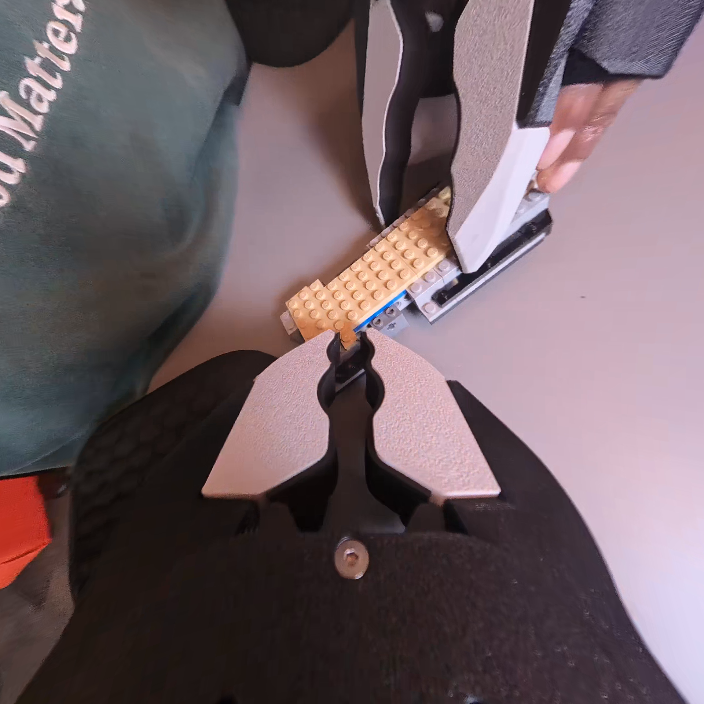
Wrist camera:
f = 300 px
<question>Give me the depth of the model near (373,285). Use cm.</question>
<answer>14.8cm</answer>
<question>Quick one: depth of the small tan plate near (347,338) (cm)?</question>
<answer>14.6cm</answer>
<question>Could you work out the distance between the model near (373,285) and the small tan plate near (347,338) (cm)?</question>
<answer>2.9cm</answer>
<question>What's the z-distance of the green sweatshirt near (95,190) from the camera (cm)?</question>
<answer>16.7cm</answer>
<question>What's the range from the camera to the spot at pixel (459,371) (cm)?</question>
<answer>14.8cm</answer>
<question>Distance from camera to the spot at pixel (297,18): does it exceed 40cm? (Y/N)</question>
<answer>N</answer>
